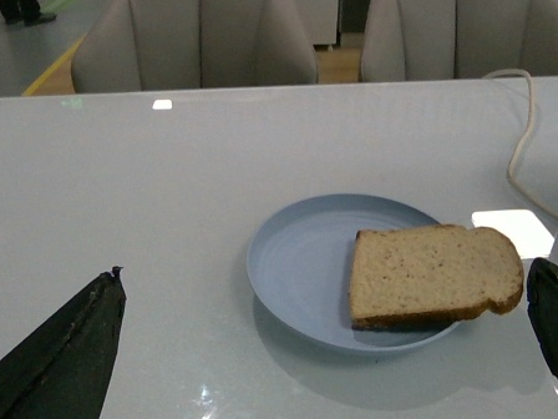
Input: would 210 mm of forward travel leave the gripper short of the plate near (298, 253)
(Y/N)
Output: Y
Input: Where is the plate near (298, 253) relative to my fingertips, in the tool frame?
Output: right by 22 mm / down by 249 mm / forward by 292 mm
